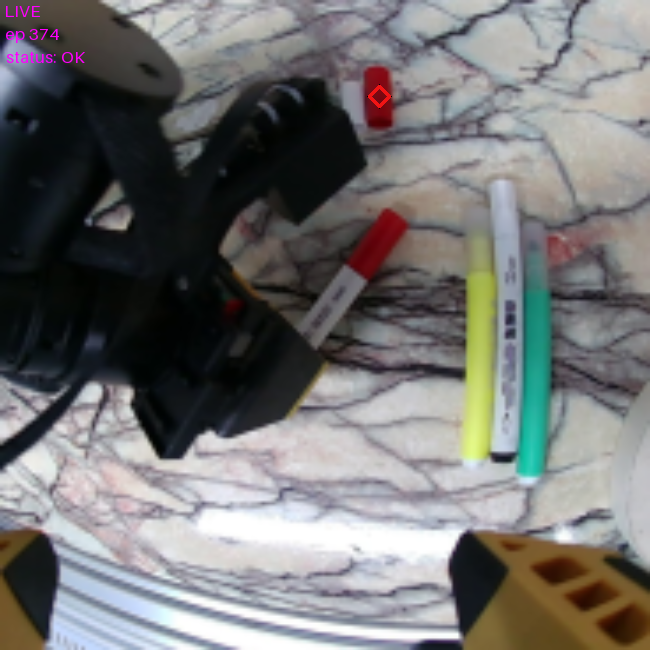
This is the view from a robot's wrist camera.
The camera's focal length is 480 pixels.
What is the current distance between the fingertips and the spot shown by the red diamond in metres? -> Around 0.244 metres.
